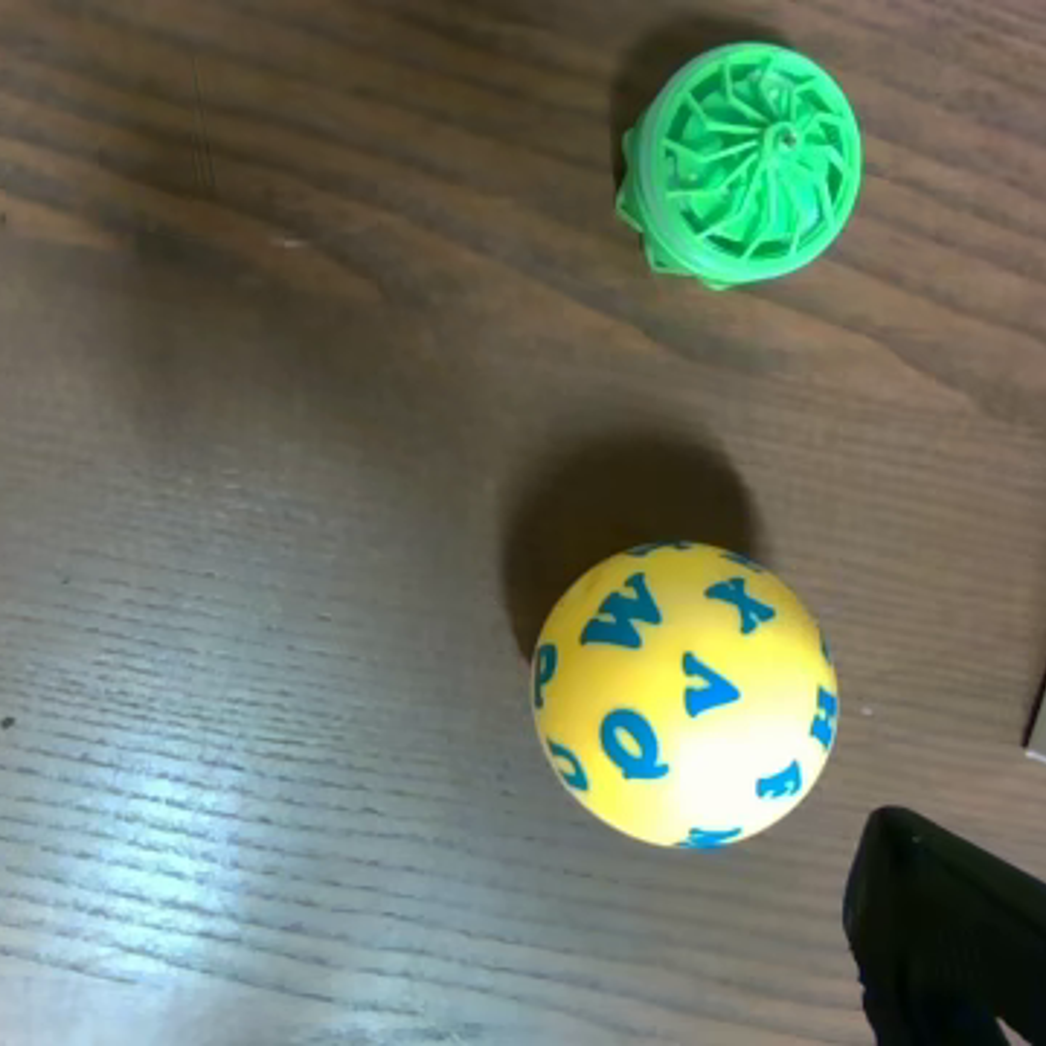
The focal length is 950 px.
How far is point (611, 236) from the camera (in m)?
0.232
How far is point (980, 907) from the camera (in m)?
0.077
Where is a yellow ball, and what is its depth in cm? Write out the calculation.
Location: (684, 678)
Opposite edges: (635, 549), (732, 841)
Span in pixels = √((732 - 635)² + (841 - 549)²) = 308 px
Actual span ≈ 6.2 cm
Distance = focal length · actual span / span in pixels = 950 · 6.2 / 308 = 19.1 cm
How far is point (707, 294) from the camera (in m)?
0.236
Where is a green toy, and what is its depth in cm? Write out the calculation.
Location: (742, 146)
Opposite edges: (663, 93), (821, 251)
Span in pixels = √((821 - 663)² + (251 - 93)²) = 223 px
Actual span ≈ 5.0 cm
Distance = focal length · actual span / span in pixels = 950 · 5.0 / 223 = 21.3 cm
